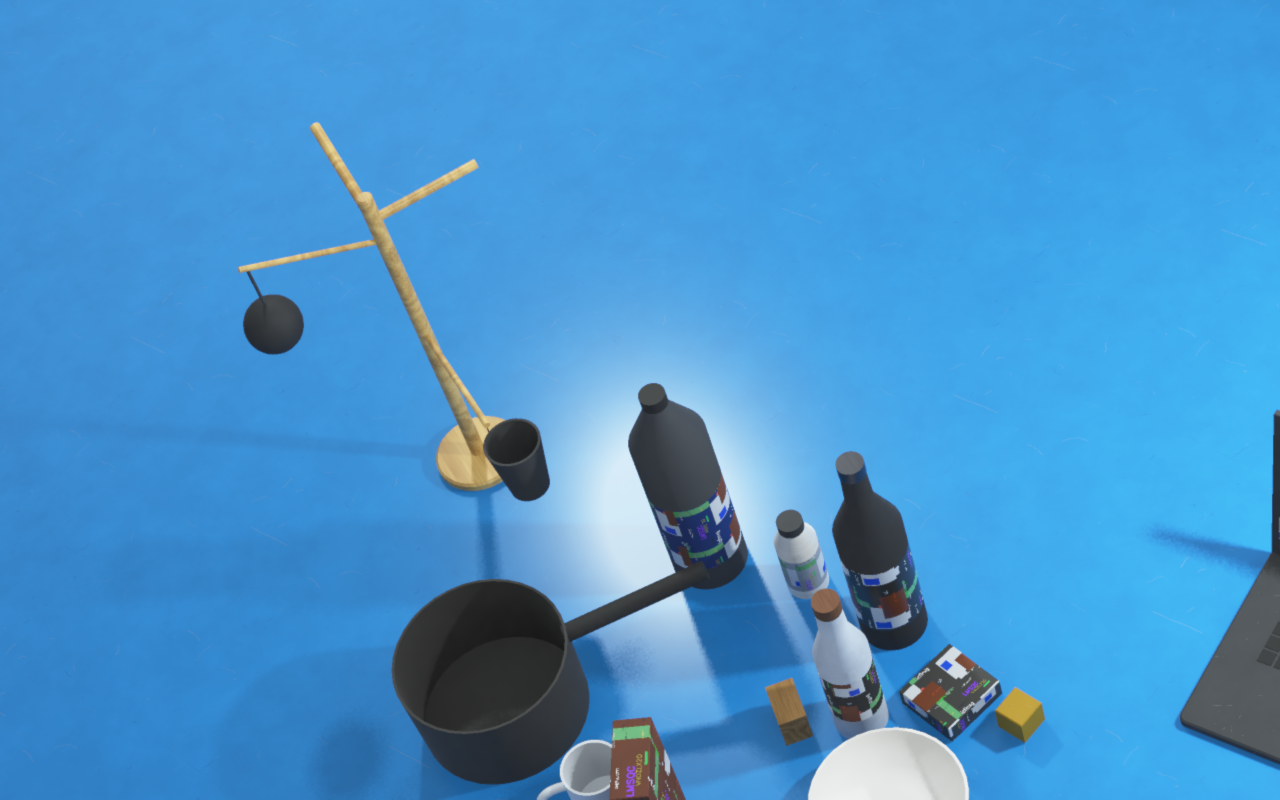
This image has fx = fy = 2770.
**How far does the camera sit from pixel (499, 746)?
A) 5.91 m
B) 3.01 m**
B

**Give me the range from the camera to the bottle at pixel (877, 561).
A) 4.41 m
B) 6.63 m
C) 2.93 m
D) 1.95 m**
C

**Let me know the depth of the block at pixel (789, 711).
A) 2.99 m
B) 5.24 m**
A

